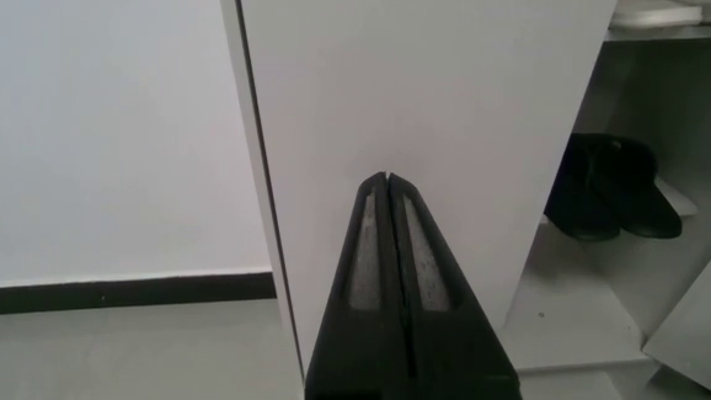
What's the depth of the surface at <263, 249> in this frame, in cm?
80.4 cm
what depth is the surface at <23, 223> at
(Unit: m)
0.727 m
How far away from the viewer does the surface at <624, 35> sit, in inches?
14.5 in
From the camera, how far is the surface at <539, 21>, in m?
0.294 m
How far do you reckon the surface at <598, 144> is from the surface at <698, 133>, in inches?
4.5 in
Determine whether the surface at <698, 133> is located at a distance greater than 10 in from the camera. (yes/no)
Yes
